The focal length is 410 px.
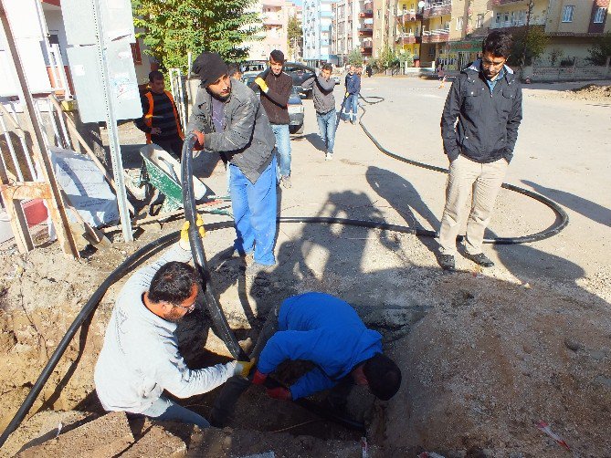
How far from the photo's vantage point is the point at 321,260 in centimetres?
433

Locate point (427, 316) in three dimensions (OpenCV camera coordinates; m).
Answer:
(0.98, 0.70, 3.30)

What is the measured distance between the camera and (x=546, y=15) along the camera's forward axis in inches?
1365

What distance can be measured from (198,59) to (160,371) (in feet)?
7.69

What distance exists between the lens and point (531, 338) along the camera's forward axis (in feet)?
9.51

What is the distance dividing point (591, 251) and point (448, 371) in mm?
2685

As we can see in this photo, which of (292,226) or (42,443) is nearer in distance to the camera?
(42,443)

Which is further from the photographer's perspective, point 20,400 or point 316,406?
point 20,400

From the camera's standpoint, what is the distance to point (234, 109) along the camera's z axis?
3.48 m

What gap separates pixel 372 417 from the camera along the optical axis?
3.02 metres

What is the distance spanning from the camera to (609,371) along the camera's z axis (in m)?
2.56

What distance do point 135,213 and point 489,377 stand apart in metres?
4.68

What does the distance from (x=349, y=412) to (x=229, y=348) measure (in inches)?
41.6

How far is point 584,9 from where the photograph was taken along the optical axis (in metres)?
34.4

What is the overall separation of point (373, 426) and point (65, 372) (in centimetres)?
267

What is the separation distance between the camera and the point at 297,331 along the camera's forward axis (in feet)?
8.44

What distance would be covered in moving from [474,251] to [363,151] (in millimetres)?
5217

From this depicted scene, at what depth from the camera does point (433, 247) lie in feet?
14.8

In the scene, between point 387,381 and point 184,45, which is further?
point 184,45

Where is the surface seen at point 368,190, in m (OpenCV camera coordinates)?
(0.98, -0.61, 6.42)

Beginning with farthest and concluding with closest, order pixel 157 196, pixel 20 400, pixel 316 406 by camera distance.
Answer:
1. pixel 157 196
2. pixel 20 400
3. pixel 316 406

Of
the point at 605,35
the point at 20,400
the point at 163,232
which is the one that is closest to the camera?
the point at 20,400

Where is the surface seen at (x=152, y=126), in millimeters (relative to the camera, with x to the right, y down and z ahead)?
(-2217, -1484, 5952)
